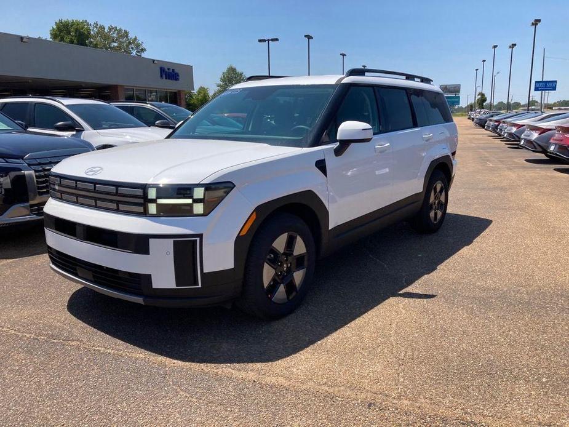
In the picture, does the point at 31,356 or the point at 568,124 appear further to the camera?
the point at 568,124

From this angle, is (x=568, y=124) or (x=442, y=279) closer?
(x=442, y=279)

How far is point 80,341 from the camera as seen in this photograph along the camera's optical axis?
131 inches

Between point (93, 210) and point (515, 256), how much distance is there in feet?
14.0

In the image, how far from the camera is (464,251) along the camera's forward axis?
541cm

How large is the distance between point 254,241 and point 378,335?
3.60 feet

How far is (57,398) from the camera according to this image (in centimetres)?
269

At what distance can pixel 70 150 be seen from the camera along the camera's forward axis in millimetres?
6043

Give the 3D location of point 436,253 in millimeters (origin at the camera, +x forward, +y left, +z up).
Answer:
(5348, -1673, -444)

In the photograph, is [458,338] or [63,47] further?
[63,47]

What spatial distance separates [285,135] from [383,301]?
1598 mm

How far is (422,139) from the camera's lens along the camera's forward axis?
547 cm

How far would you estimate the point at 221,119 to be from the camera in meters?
4.68

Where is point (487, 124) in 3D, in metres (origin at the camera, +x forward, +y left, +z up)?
(32.31, -13.50, 5.91)

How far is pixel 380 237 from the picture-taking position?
599 cm

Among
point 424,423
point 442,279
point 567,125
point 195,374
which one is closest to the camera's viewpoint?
point 424,423

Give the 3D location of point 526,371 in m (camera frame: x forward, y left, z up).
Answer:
(2.94, -1.47, -0.96)

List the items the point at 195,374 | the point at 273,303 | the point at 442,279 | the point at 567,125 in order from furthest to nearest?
the point at 567,125 → the point at 442,279 → the point at 273,303 → the point at 195,374

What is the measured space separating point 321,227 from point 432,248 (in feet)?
7.16

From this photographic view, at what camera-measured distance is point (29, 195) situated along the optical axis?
5277mm

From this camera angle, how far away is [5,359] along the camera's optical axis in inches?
122

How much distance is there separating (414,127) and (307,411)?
3756 millimetres

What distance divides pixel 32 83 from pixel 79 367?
1247 inches
